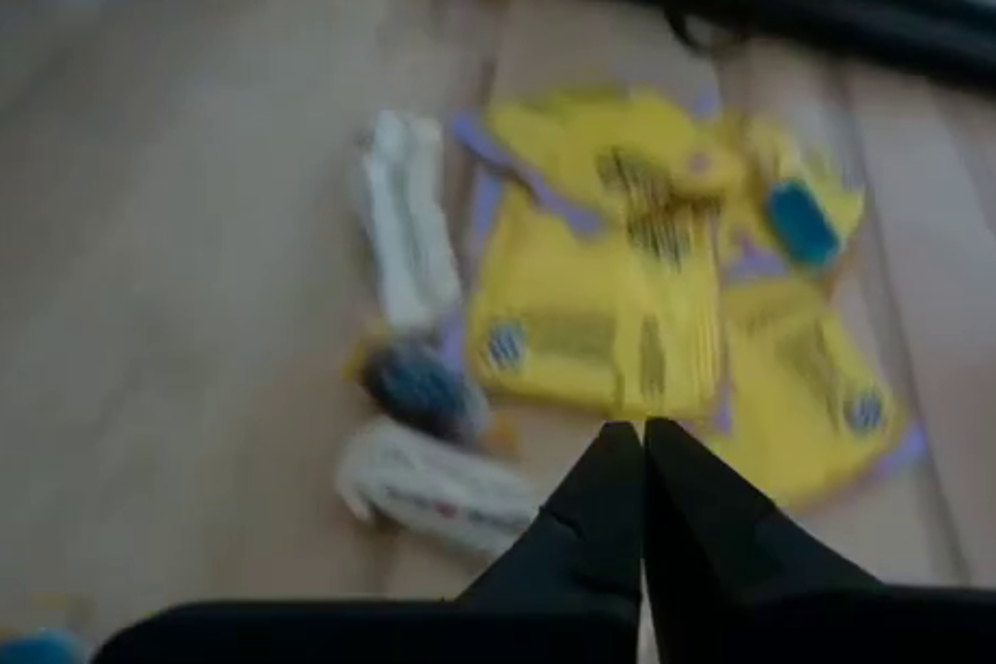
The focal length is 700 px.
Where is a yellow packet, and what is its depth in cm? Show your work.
Position in the image: (593, 313)
Endpoints: (478, 281), (719, 330)
Size in pixels = √((719 - 478)² + (330 - 281)²) = 246 px
Actual size ≈ 6.9 cm
Depth = focal length · actual size / size in pixels = 700 · 6.9 / 246 = 19.6 cm
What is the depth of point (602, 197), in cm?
20.8
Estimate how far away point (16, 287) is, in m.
0.168
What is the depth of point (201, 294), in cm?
17.9
